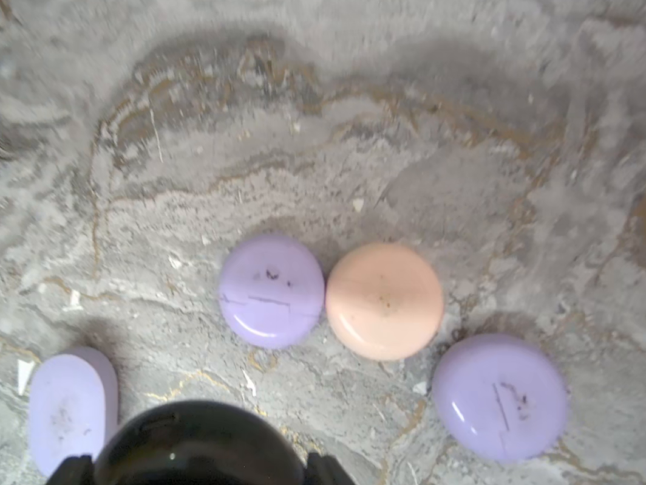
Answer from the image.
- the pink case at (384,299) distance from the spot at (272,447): 11.8 cm.
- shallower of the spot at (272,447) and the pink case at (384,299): The spot at (272,447).
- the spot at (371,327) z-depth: 19.0 cm.
